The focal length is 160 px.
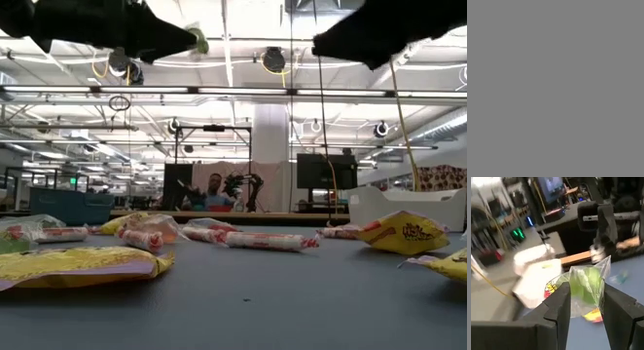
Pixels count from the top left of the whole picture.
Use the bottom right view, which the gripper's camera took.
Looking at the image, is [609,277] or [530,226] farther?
[530,226]

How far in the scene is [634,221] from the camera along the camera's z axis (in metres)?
0.290

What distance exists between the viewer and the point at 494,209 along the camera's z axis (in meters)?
4.335

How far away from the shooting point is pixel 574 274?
0.359 ft

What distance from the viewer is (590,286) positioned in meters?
0.103

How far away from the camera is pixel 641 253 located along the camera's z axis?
588 millimetres

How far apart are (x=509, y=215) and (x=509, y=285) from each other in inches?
97.85

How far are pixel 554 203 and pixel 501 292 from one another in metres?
2.035

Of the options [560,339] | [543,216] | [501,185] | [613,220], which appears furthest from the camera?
[501,185]

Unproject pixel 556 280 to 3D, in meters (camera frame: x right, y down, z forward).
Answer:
(-0.001, 0.013, 0.116)

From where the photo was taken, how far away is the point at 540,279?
610mm

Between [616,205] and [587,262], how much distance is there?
40.1cm

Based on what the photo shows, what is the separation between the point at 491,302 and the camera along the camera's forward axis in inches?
98.52

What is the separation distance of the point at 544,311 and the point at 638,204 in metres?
0.290

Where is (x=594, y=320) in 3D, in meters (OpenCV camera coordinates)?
(0.096, 0.149, 0.395)

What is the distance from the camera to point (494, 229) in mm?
4474

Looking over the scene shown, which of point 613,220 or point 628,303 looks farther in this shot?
point 613,220
